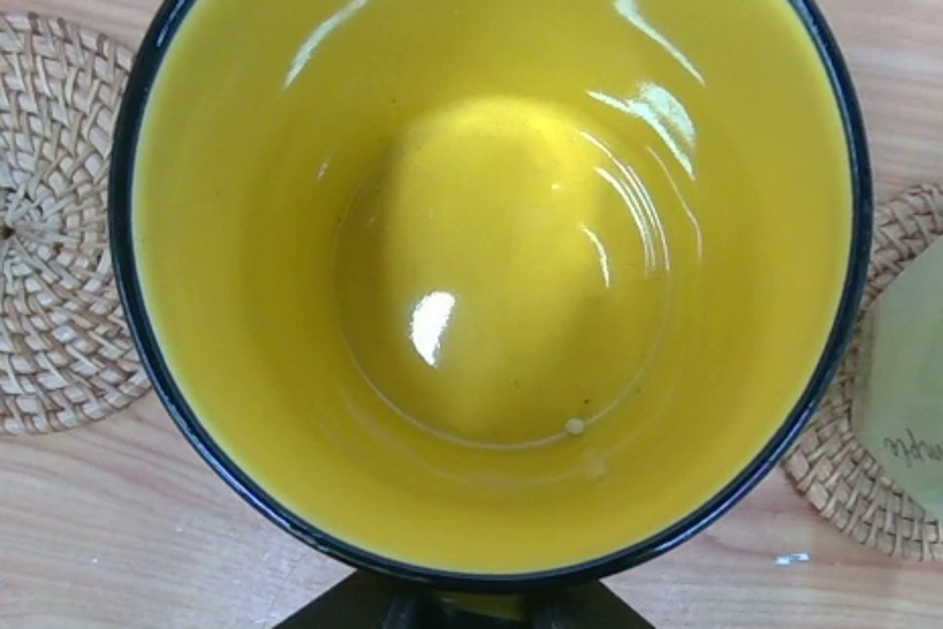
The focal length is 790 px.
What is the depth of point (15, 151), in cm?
19.8
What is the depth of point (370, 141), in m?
0.128
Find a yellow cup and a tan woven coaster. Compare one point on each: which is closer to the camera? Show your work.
Yellow cup: pixel (491, 226), depth: about 13.6 cm
Tan woven coaster: pixel (1, 325), depth: about 19.7 cm
Comparison: 13.6 < 19.7
Closer: yellow cup
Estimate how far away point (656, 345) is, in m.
0.136
